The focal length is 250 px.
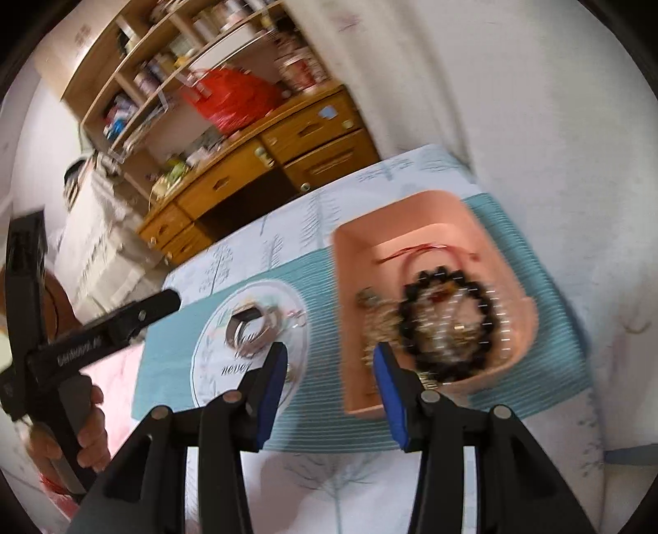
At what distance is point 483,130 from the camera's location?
16.9 cm

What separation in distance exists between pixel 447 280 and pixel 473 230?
0.156 feet

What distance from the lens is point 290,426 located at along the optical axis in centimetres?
20.2

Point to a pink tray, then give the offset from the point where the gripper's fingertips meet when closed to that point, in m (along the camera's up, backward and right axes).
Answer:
[350,287], offset (0.032, -0.100, 0.017)

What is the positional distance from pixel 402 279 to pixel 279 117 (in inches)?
31.15

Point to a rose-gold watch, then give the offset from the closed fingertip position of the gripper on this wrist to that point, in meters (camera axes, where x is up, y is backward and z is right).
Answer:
(251, 324), offset (-0.015, -0.170, -0.100)

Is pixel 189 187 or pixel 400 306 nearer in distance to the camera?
pixel 400 306

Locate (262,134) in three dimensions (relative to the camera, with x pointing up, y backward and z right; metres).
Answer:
(0.530, -0.765, -0.245)

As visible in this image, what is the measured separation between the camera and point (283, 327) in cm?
27.0

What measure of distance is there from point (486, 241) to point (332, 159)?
835mm

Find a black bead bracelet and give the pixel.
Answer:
(448, 324)

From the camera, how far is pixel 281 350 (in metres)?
0.110

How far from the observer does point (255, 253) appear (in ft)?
1.254

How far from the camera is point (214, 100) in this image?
72.1cm

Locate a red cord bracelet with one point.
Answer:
(415, 250)

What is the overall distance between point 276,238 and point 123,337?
0.294 meters

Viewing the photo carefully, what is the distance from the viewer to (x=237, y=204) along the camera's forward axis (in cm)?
131.7

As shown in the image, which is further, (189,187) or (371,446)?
(189,187)

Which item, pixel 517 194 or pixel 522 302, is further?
pixel 517 194

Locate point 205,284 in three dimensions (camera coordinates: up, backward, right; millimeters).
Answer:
(-3, -415, -225)

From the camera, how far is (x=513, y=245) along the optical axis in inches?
7.61
